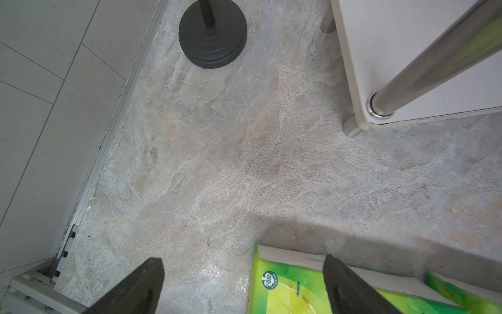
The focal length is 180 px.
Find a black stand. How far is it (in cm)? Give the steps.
Location: (213, 27)
Edge pixels: (178, 34), (246, 34)
Size in the image = 246 - 178 = 68 px
Real size ≈ 10.9 cm
Depth = focal length · real size / size in the image = 180 · 10.9 / 68 = 28.9 cm
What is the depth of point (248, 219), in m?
0.246
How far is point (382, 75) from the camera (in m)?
0.194
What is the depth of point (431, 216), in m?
0.227
